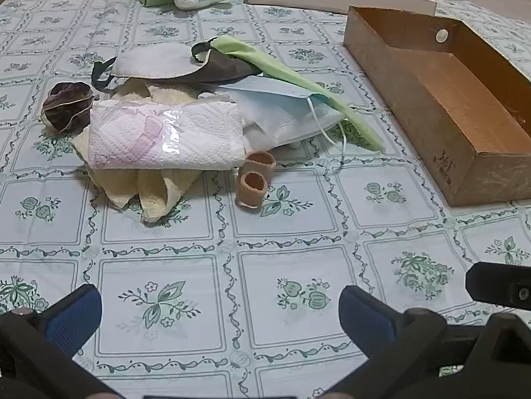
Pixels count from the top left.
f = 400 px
Operator: What length does the white cloth near (200,135) have? Report lengths in cm. Leave out the unit.
Robot: 13.8
Operator: Can you see whether the brown cardboard box near (490,137) or the white cloth near (200,135) is farther from the camera?
Robot: brown cardboard box
Operator: What is the true 3D distance from the white cloth near (200,135) to the brown cardboard box near (490,137)? Report lengths in cm. Leave out the unit.
Robot: 36.3
